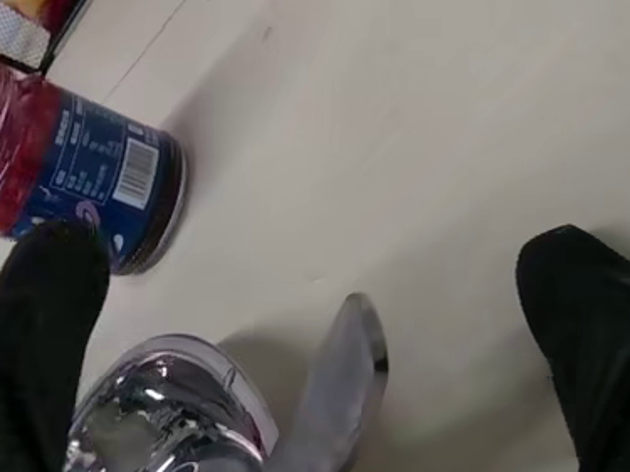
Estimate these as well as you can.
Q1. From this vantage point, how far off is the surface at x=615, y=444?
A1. around 8.0 cm

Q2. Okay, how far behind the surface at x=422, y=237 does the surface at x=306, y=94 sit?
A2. around 5.8 cm

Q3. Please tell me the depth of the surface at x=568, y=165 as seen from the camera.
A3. around 12.1 cm

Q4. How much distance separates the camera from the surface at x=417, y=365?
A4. around 13.1 cm

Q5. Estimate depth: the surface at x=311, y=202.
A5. around 17.8 cm

